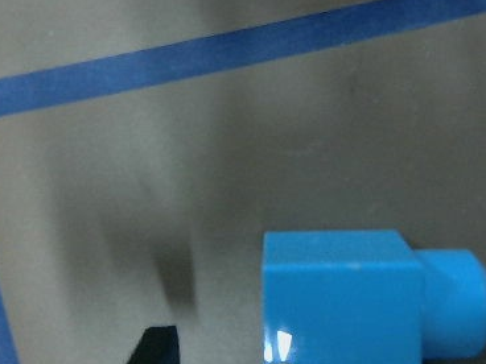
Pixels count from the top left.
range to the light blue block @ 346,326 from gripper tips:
26 millimetres
